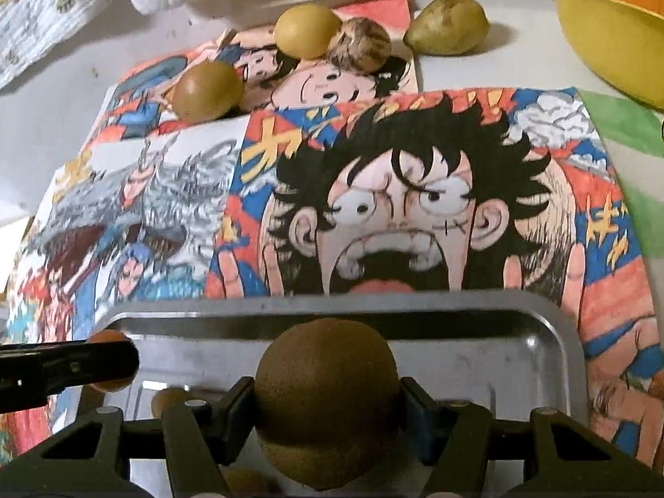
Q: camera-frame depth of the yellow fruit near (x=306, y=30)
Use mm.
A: 301 millimetres
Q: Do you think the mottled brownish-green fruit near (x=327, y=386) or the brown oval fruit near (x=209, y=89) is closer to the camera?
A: the mottled brownish-green fruit
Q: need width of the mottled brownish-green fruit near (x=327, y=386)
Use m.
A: 0.044 metres
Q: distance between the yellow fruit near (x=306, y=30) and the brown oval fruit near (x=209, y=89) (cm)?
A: 9.9 centimetres
